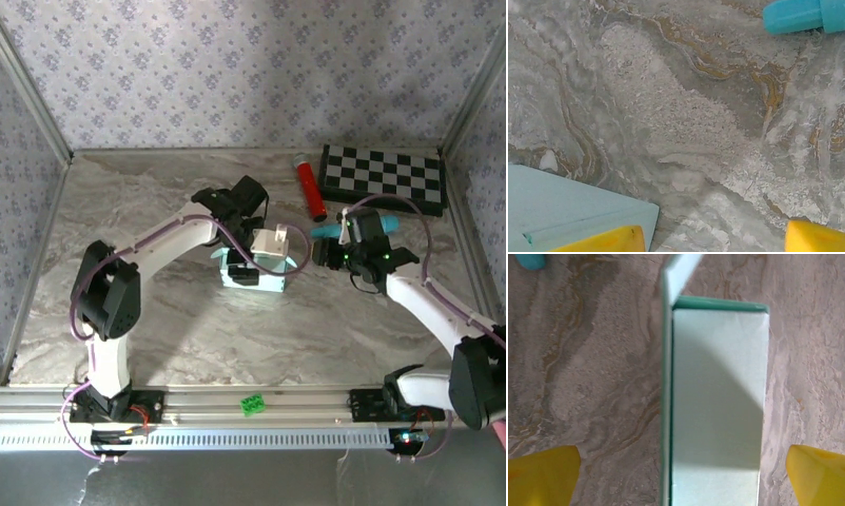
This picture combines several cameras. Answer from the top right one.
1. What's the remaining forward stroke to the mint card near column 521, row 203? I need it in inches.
Approximately 2.8 inches.
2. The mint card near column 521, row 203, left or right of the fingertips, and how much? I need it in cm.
It's 10.7 centimeters left.
